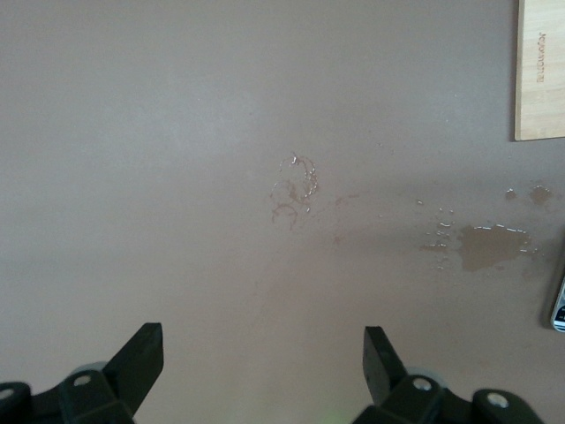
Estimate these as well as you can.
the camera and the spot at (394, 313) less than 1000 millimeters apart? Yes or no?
yes
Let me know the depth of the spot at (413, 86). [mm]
about 541 millimeters
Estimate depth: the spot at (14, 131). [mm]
about 589 millimeters
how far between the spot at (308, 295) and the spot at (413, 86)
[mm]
about 392 millimeters
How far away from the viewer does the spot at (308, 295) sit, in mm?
about 615 millimeters
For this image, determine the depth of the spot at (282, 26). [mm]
about 536 millimeters
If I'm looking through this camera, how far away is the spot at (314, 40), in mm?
about 537 millimeters
